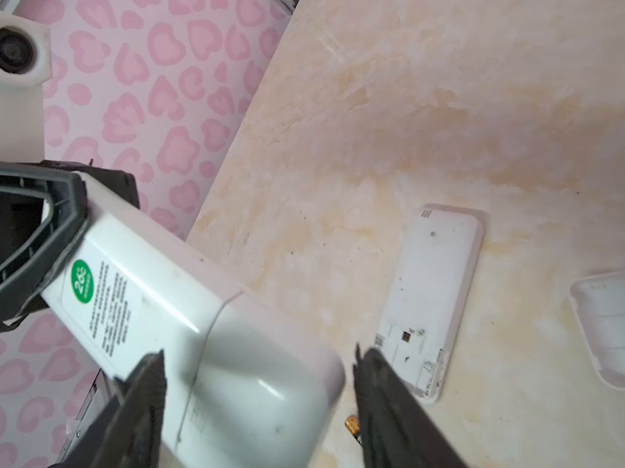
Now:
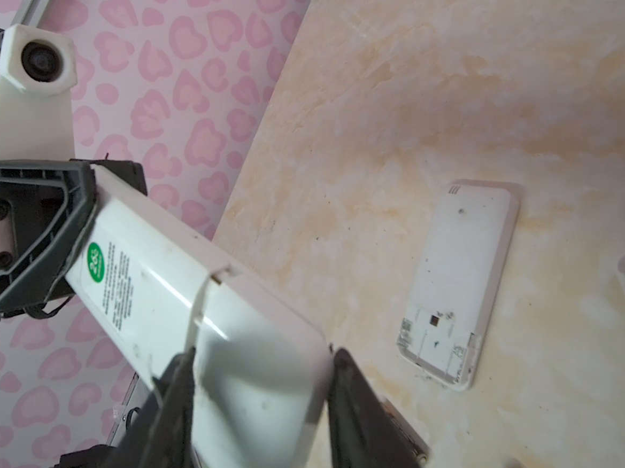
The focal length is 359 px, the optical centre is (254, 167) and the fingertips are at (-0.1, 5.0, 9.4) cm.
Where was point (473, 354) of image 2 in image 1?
[441, 369]
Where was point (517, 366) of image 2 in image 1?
[480, 380]
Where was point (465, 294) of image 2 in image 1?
[436, 312]
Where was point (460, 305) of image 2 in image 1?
[431, 323]
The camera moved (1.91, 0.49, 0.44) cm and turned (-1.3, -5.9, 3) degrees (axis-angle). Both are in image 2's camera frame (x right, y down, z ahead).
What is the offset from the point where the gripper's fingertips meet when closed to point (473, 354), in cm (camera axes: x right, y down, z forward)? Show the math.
Same point in image 1: (441, 369)
Lens distortion: small
Corrected for the turn = (441, 369) rotated by (1.3, 5.9, -3) degrees = (499, 359)
Shift in x = 499 - 473 = 26 px
Pixels from centre = 499 - 254 = 245 px
Depth = (focal length × move right - pixels from centre × move ahead) / shift = (359 × 1.91 - 245 × 0.44) / 26 = (685.69 - 107.8) / 26 = 577.89 / 26 = 22.2 cm
Right of the camera ≈ 13.5 cm
Down from the camera ≈ 10.8 cm
Offset = (right, down, depth) - fingertips = (13.5, 10.8, 22.2) - (-0.1, 5.0, 9.4) = (13.6, 5.8, 12.8) cm
Would the fingertips close on that exact spot? no
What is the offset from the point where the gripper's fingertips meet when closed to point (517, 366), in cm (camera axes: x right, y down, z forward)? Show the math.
Same point in image 1: (480, 380)
Lens distortion: small
Corrected for the turn = (480, 380) rotated by (1.3, 5.9, -3) degrees = (544, 371)
Shift in x = 544 - 517 = 27 px
Pixels from centre = 544 - 254 = 290 px
Depth = (focal length × move right - pixels from centre × move ahead) / shift = (359 × 1.91 - 290 × 0.44) / 27 = (685.69 - 127.6) / 27 = 558.09 / 27 = 20.7 cm
Right of the camera ≈ 15.2 cm
Down from the camera ≈ 10.7 cm
Offset = (right, down, depth) - fingertips = (15.2, 10.7, 20.7) - (-0.1, 5.0, 9.4) = (15.3, 5.7, 11.3) cm
Would the fingertips close on that exact spot? no
